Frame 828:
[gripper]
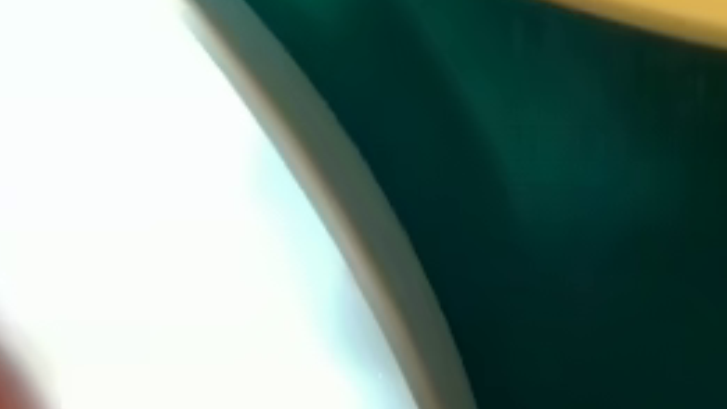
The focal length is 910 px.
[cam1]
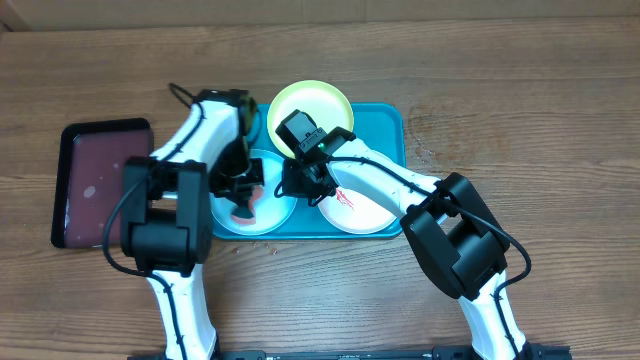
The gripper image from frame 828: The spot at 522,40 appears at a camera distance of 3.3 inches.
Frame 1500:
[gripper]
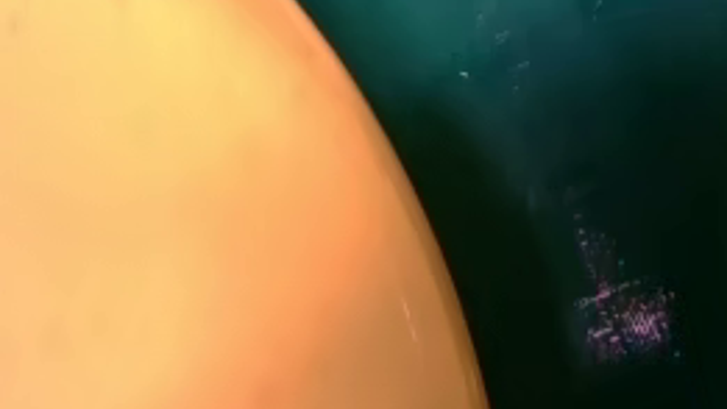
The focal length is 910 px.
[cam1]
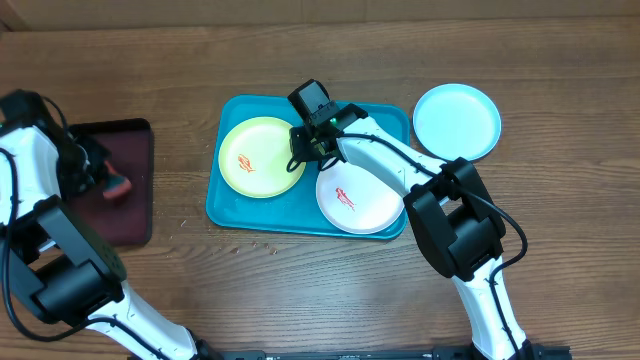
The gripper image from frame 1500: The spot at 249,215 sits 4.3 inches from the camera.
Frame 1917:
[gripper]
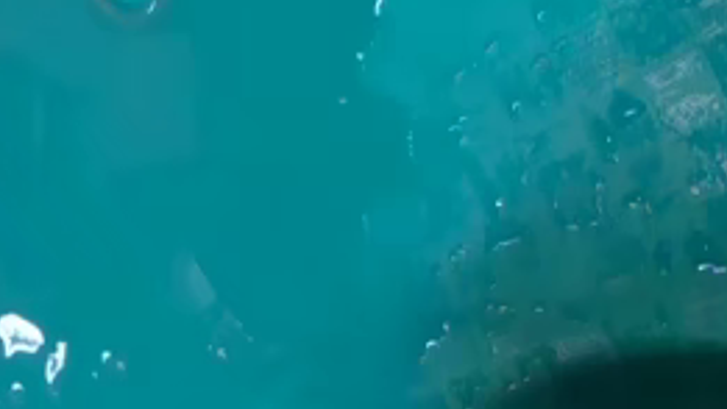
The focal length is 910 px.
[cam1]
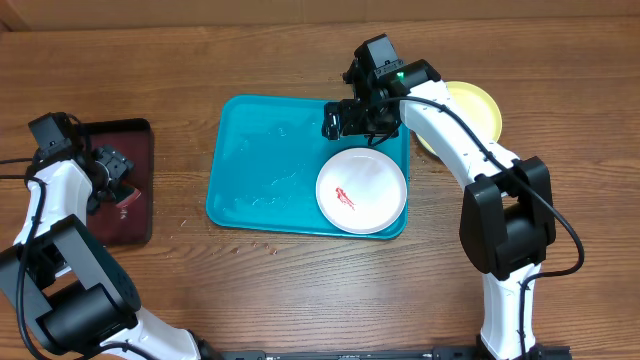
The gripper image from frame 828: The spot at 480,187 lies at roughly 3.5 inches from the camera.
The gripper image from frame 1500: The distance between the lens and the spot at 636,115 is 3.9 inches.
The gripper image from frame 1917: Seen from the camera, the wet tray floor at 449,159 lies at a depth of 6.9 inches.
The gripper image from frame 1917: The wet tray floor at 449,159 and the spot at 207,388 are 3.3 inches apart.
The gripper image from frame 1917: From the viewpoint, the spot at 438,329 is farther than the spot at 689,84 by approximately 1.3 inches.
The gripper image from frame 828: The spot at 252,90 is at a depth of 3.6 inches.
